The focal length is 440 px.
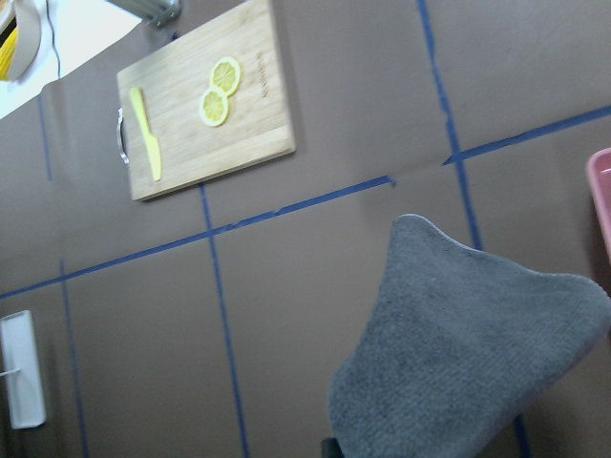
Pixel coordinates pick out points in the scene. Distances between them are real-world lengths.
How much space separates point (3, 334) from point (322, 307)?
0.824 metres

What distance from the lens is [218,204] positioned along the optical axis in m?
0.707

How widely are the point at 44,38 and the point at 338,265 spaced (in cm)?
102.6

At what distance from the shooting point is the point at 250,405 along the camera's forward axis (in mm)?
675

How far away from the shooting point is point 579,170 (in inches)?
18.53

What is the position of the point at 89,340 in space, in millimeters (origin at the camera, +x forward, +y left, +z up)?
(861, 424, -220)

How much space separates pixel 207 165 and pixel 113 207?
252mm

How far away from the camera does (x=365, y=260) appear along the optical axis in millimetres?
587

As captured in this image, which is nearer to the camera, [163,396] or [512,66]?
[512,66]

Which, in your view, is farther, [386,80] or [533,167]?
[386,80]

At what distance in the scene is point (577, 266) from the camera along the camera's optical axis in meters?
0.472

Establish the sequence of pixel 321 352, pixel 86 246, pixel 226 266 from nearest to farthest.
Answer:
pixel 321 352
pixel 226 266
pixel 86 246

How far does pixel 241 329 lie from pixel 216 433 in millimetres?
179

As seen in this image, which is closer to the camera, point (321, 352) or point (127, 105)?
point (321, 352)

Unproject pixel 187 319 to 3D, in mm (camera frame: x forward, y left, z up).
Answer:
(738, 199, -153)

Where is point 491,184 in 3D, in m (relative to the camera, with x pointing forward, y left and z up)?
(0.513, -0.214, 0.050)

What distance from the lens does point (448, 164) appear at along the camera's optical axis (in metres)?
0.536

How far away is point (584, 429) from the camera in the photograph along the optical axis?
46.8cm

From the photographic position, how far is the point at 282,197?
0.649m

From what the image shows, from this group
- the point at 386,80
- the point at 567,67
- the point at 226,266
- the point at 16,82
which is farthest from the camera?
the point at 16,82

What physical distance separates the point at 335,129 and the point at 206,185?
9.47 inches

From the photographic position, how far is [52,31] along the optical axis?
110.0 cm

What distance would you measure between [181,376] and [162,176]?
1.114ft
